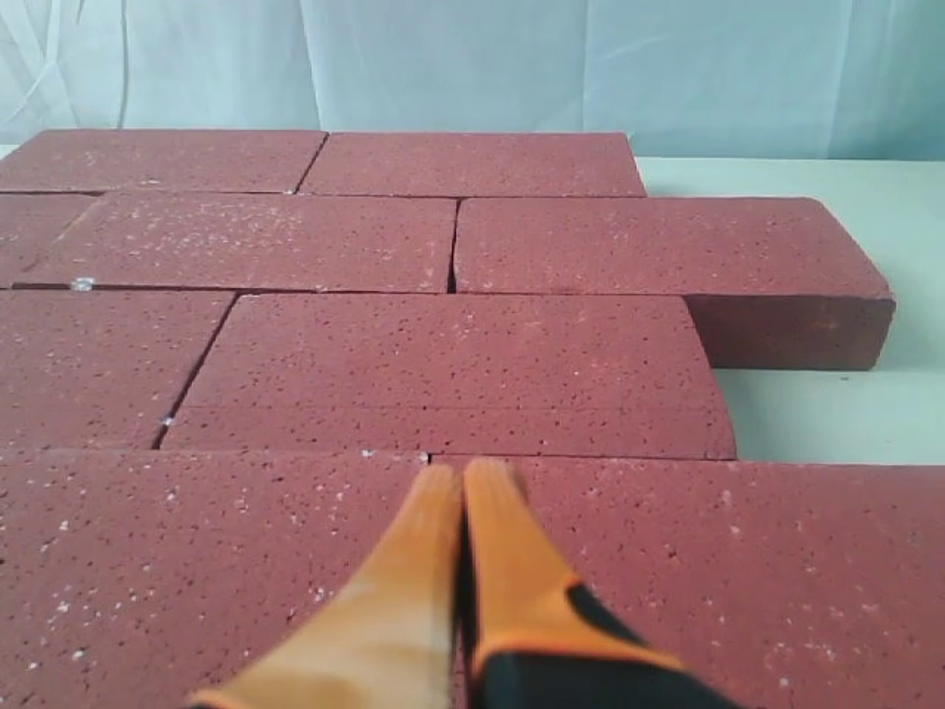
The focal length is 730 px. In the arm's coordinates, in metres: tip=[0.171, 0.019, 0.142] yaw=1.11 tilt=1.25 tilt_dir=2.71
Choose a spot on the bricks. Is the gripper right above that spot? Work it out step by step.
Bricks: pixel (445, 371)
Where the gripper would land: below the picture
Offset right in the picture ≈ -0.016 m
Offset up in the picture ≈ 0.175 m
Picture right, in the arm's axes = (cos(yaw), sin(yaw)) = (cos(1.11), sin(1.11)) = (0.445, 0.896)
Picture up, in the arm's axes = (-sin(yaw), cos(yaw)) = (-0.896, 0.445)
Move = offset right * picture right + offset up * picture up = -0.016 * (0.445, 0.896) + 0.175 * (-0.896, 0.445) = (-0.164, 0.064) m
New position = tip + move = (0.171, 0.019) + (-0.164, 0.064) = (0.007, 0.083) m
Distance to move = sqrt((-0.164)^2 + 0.064^2) = 0.176 m
Lined up (within 0.02 m)? 0.176 >= 0.02, so no
